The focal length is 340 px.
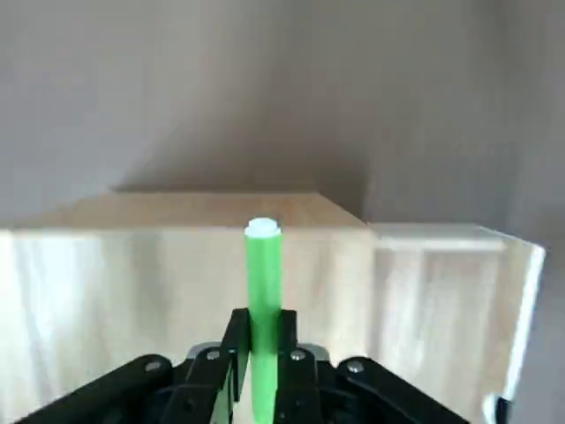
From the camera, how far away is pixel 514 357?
296 mm

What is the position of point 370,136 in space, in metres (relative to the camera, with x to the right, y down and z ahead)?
(0.107, -0.100, 0.424)

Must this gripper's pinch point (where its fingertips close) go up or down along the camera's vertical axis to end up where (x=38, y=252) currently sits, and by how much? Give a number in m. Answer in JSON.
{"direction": "up", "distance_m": 0.028}

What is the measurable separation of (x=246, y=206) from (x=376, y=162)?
0.194 meters

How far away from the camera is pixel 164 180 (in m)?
0.415

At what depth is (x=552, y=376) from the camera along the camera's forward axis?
1.689ft

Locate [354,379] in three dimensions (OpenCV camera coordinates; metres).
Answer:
(0.020, 0.047, 0.098)

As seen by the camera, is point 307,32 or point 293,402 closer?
point 293,402

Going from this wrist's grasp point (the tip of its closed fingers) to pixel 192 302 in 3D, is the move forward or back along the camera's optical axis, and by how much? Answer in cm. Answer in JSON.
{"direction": "forward", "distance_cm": 7.1}

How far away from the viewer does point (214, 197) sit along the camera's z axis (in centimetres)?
38.3

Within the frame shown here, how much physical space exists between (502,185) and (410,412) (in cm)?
45.6

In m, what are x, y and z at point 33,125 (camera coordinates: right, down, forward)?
(-0.290, -0.105, 0.392)

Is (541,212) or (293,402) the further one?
(541,212)

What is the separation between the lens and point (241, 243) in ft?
0.731

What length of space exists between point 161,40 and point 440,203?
1.295ft

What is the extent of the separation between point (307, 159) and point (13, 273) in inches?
12.15

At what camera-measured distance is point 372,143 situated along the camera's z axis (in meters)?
0.426

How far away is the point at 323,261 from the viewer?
233 mm

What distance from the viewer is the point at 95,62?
0.385 meters

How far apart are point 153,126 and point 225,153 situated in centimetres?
9.0

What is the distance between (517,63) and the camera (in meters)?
0.420

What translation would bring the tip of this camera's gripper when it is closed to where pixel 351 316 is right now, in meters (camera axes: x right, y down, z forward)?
(0.056, 0.020, 0.087)

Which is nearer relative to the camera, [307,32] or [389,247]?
[389,247]

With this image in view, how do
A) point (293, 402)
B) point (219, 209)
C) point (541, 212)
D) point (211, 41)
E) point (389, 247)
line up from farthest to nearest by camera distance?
point (541, 212)
point (211, 41)
point (389, 247)
point (219, 209)
point (293, 402)

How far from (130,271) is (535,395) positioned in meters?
0.615

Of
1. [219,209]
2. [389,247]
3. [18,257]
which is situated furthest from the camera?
[389,247]

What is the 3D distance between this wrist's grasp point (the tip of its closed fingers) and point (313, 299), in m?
0.085
